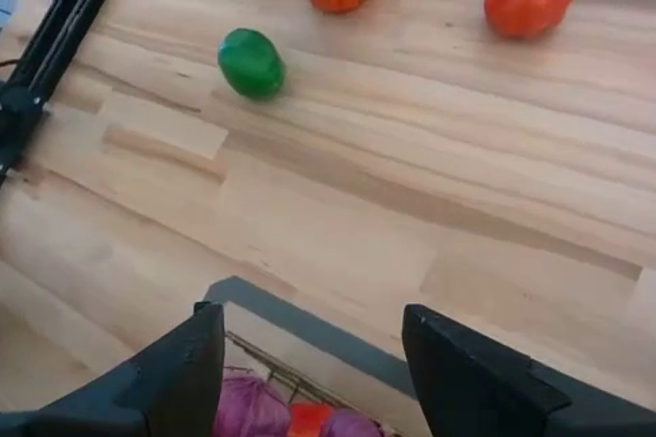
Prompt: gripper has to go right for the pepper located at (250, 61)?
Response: No

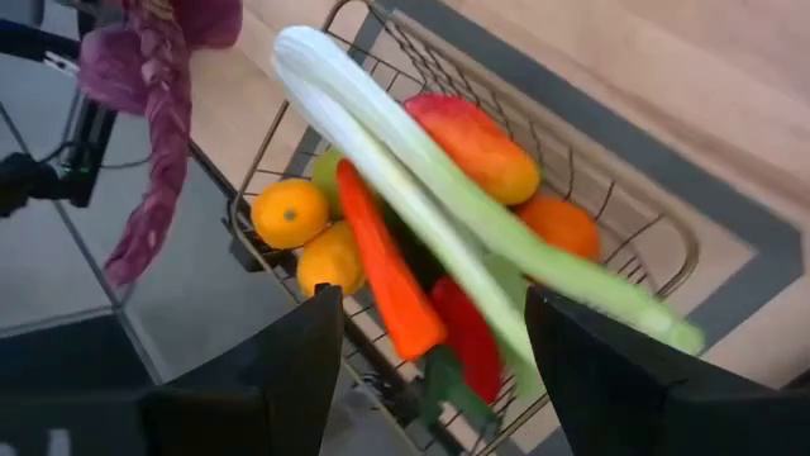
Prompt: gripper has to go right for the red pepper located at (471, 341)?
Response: Yes

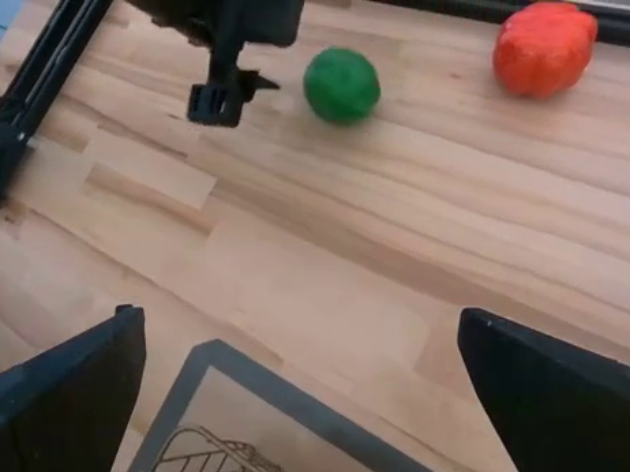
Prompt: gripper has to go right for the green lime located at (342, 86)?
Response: Yes

